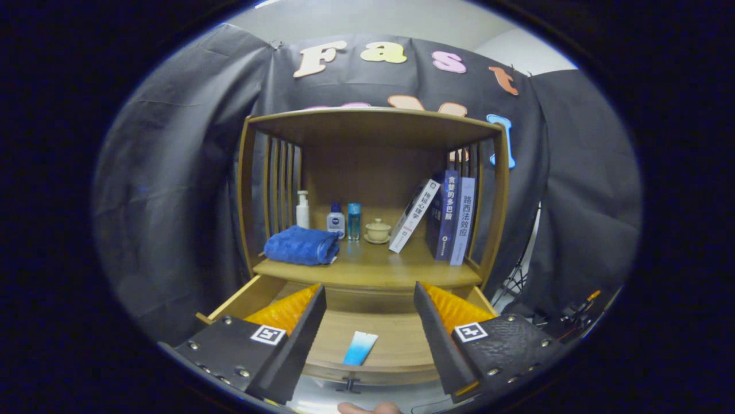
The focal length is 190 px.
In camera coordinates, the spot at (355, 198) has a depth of 67.3 cm.
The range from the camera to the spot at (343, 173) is 65.8 cm.
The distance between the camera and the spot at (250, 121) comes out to 31.1 cm.
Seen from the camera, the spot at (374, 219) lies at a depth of 68.3 cm.
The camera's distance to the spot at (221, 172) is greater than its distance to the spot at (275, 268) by 22.1 cm.
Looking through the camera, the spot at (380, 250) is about 54.5 cm away.
